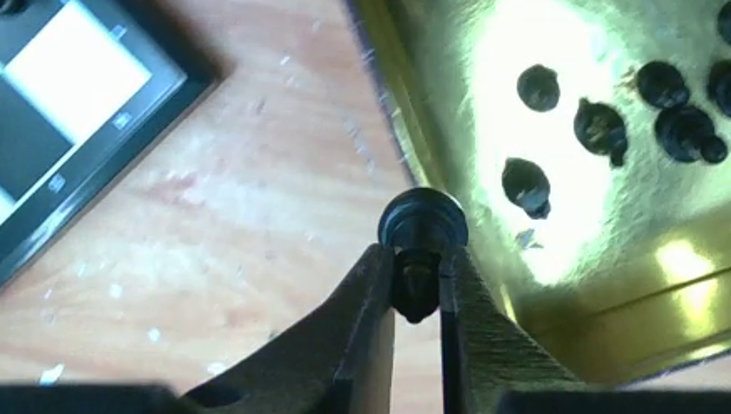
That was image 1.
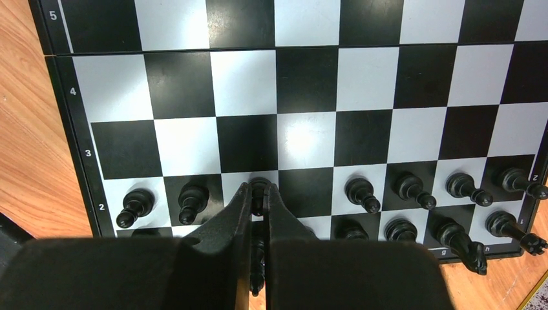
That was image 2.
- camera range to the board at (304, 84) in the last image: 14.1 cm
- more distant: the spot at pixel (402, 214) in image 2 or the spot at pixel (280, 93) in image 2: the spot at pixel (402, 214) in image 2
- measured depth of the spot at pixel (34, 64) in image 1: 23.6 cm
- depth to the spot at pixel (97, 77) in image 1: 23.6 cm
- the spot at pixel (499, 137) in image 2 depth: 16.1 cm
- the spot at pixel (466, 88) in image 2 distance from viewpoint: 14.9 cm
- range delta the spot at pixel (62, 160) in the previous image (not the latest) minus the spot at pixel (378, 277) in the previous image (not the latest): 12.2 cm
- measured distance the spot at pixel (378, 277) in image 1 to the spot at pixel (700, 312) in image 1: 15.7 cm
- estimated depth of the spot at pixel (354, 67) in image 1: 24.4 cm
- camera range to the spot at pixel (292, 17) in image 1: 24.1 cm
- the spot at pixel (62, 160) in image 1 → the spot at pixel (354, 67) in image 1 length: 9.9 cm
